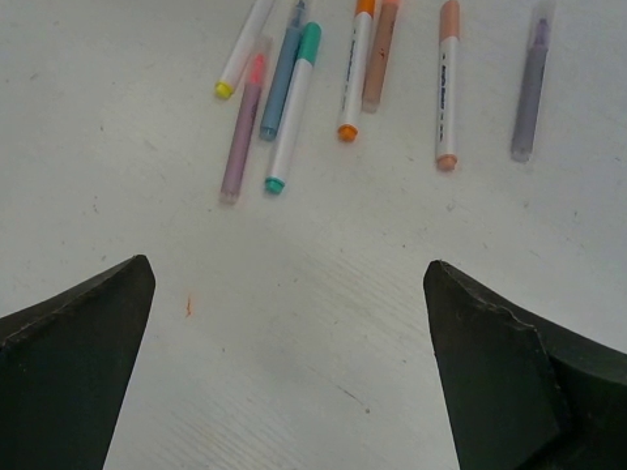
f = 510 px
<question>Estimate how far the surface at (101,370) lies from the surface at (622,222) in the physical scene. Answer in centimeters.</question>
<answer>31.2 centimeters.</answer>
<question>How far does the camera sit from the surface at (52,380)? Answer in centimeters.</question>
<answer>9.5 centimeters.</answer>
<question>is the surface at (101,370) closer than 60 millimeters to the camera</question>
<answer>No.</answer>
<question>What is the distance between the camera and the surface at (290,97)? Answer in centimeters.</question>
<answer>33.1 centimeters.</answer>
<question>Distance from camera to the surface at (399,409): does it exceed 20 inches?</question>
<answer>No.</answer>
